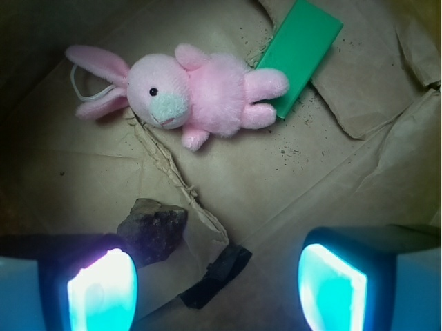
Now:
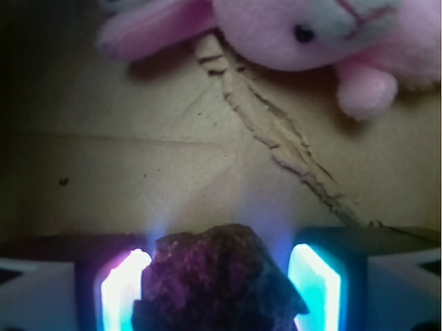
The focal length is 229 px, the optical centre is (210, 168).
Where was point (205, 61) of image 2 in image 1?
[127, 119]
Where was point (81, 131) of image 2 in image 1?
[70, 149]
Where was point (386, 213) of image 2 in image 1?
[214, 194]
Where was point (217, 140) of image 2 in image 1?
[133, 157]
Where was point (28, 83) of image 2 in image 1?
[42, 123]
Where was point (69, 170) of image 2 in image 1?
[64, 168]
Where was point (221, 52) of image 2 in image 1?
[133, 116]
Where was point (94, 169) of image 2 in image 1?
[76, 168]
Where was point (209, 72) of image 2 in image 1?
[129, 124]
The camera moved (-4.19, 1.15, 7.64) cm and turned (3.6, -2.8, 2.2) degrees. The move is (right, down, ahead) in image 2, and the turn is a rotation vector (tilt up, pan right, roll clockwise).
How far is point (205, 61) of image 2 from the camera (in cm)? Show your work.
In image 1: (127, 119)
Lens distortion: small
Corrected for the turn = (127, 119) rotated by (-3.6, 2.8, -2.2) degrees = (139, 137)
Shift in y = 137 - 61 = 76 px
Pixels from centre = 137 - 168 = -31 px
Depth = (focal length × move down - pixels from centre × move ahead) / shift = (229 × 1.15 - (-31) × 7.64) / 76 = (263.35 - (-236.84)) / 76 = 500.19 / 76 = 6.6 cm
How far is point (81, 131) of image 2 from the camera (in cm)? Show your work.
In image 1: (70, 149)
Lens distortion: small
Corrected for the turn = (70, 149) rotated by (-3.6, 2.8, -2.2) degrees = (85, 169)
Shift in y = 169 - 131 = 38 px
Pixels from centre = 169 - 168 = 1 px
Depth = (focal length × move down - pixels from centre × move ahead) / shift = (229 × 1.15 - 1 × 7.64) / 38 = (263.35 - 7.64) / 38 = 255.71 / 38 = 6.7 cm
